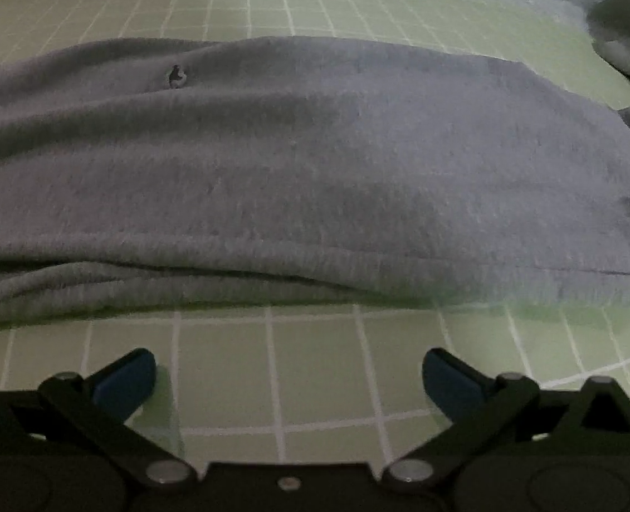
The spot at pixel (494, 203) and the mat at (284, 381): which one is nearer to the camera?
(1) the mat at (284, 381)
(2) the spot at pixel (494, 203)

(1) the mat at (284, 381)

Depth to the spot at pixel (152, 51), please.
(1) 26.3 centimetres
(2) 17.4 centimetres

(1) 26.3 centimetres

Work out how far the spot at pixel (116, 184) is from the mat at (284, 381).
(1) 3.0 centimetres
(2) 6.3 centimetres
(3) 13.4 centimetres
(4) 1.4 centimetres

(3) 13.4 centimetres

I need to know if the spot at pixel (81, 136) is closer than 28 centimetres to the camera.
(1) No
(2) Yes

(2) Yes

